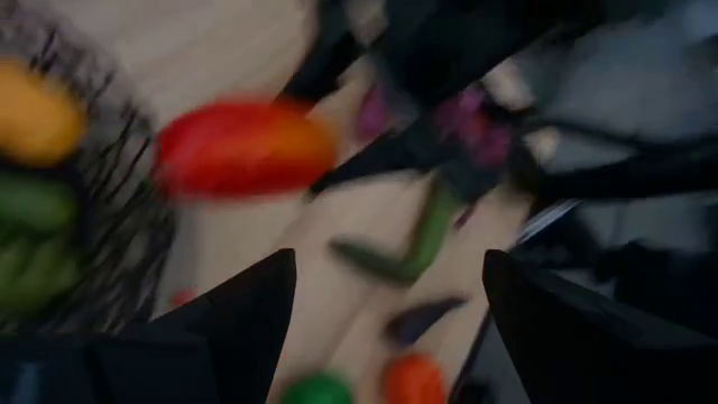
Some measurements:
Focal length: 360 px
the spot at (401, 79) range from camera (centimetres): 21
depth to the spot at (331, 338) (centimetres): 43
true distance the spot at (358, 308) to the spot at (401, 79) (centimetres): 32
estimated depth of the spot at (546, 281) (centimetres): 8
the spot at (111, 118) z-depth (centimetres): 28
